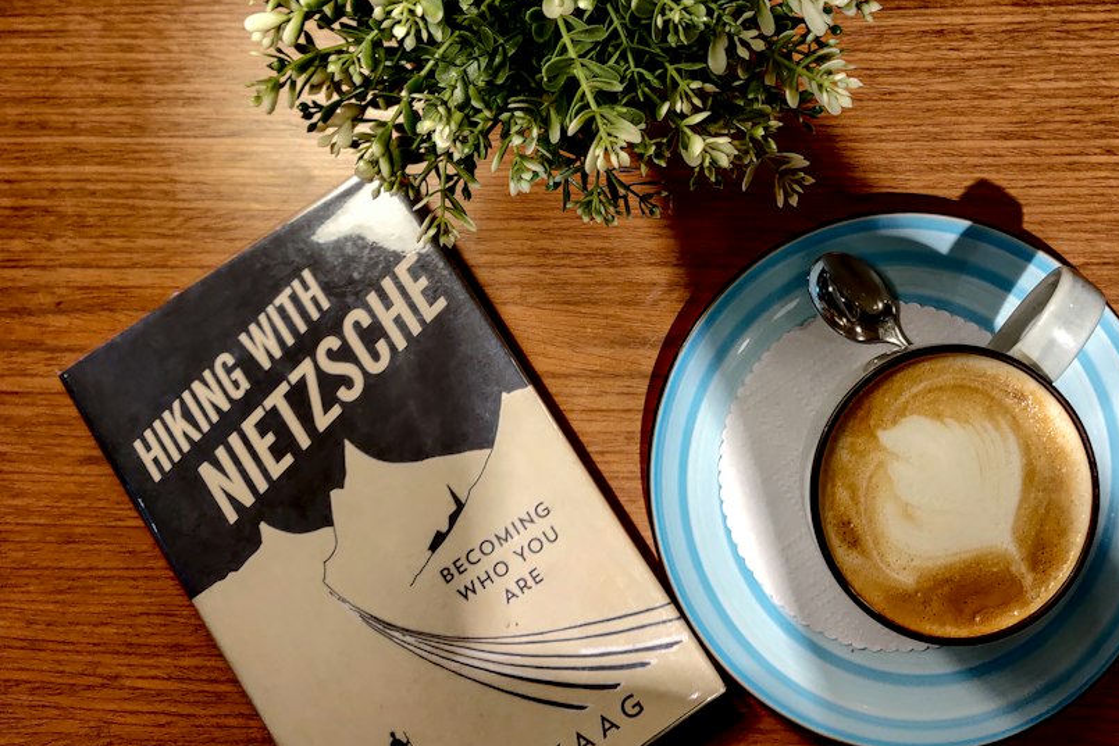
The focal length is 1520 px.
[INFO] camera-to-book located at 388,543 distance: 0.476 m
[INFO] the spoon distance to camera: 0.464 m
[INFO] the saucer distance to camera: 0.465 m
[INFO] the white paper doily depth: 0.474 m
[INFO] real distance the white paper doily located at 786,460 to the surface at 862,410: 0.039 m
